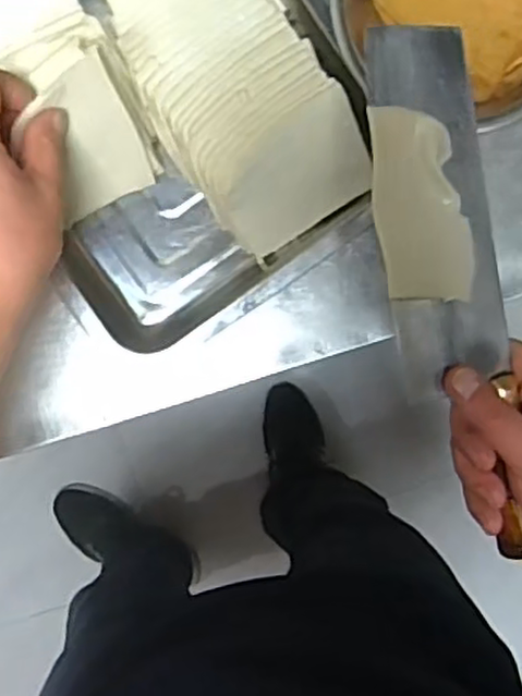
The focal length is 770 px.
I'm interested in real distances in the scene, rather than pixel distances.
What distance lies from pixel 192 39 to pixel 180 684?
1.305 ft

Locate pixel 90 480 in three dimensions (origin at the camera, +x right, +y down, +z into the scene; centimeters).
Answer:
(-29.5, 23.7, 136.9)

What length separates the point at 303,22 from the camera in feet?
1.763

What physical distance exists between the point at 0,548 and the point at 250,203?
101.7 cm

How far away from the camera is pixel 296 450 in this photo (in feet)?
4.333

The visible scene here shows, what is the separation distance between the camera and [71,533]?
1.351 metres

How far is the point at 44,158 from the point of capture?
0.440 metres

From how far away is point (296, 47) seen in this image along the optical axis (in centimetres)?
50.1

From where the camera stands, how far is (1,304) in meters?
0.401

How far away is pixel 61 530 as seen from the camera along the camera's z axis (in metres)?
1.350

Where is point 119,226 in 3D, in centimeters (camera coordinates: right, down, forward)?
(-10.0, -8.6, 56.2)

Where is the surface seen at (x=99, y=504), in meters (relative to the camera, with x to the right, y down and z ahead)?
(-0.280, 0.278, 1.364)

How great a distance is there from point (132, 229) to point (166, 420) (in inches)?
34.03

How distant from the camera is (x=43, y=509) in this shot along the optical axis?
1351mm

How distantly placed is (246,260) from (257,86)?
125 mm

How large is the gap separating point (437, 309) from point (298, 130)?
0.538 feet

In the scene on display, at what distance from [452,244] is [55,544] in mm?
1103

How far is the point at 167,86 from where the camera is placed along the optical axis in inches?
20.15
